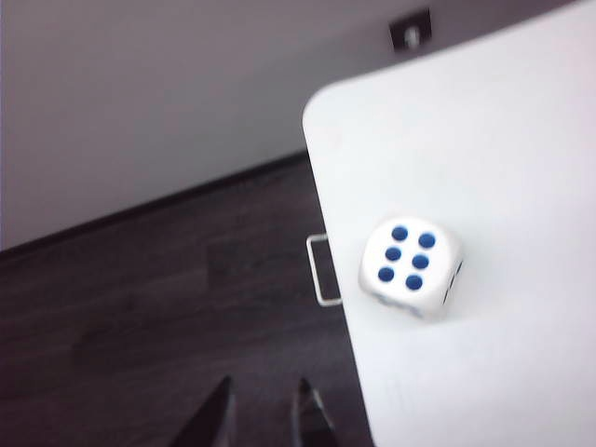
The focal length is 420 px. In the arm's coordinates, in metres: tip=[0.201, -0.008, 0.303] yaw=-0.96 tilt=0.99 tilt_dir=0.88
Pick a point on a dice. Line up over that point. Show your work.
Dice: pixel (413, 258)
Going straight down, the gripper lands at: (436, 415)
Offset right in the picture ≈ 0.003 m
Offset up in the picture ≈ 0.126 m
Picture right, in the arm's axes = (cos(yaw), sin(yaw)) = (cos(-0.96), sin(-0.96)) = (0.574, -0.819)
Picture up, in the arm's axes = (-sin(yaw), cos(yaw)) = (0.819, 0.574)
Move = offset right · picture right + offset up · picture up = 0.003 · (0.574, -0.819) + 0.126 · (0.819, 0.574) = (0.105, 0.070) m
New position = tip + move = (0.201, -0.008) + (0.105, 0.070) = (0.306, 0.062) m
Length of the move = √(0.105² + 0.070²) = 0.126 m
Already lined up (within 0.02 m)? 0.126 ≥ 0.02, so no
